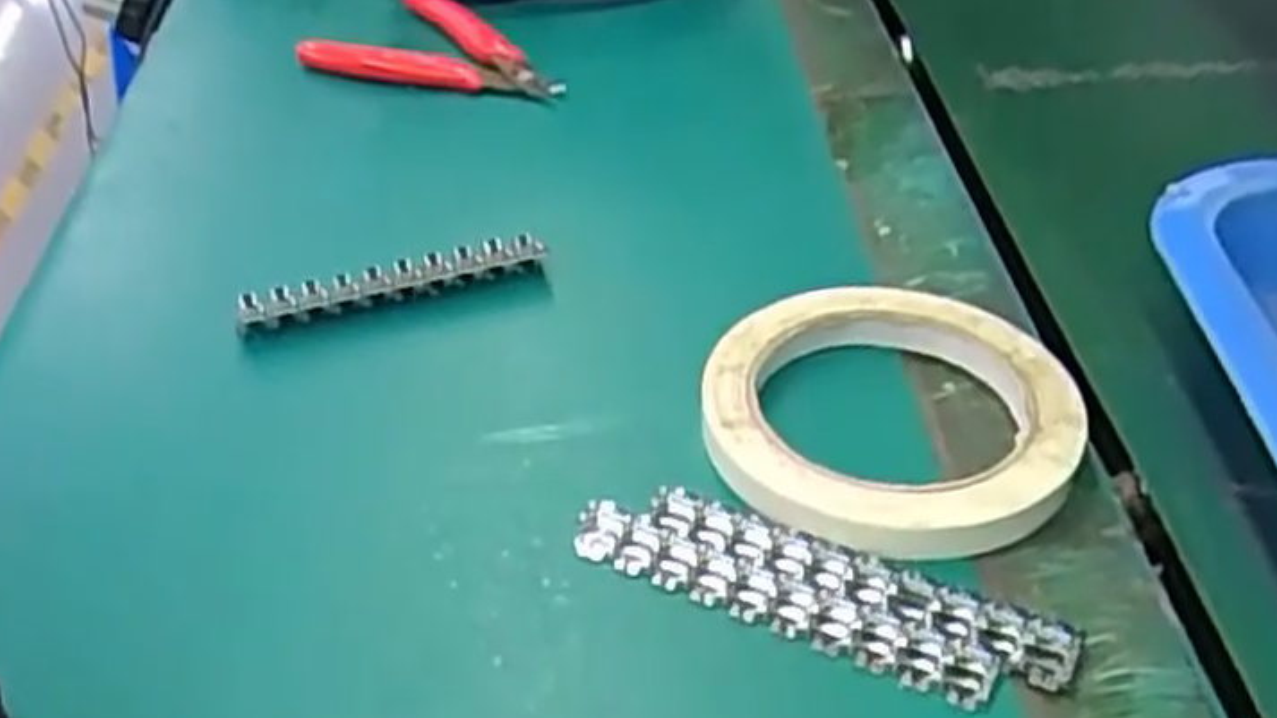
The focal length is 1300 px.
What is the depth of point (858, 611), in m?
0.33
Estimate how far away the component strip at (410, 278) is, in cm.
45.5
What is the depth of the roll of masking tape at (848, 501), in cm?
37.6
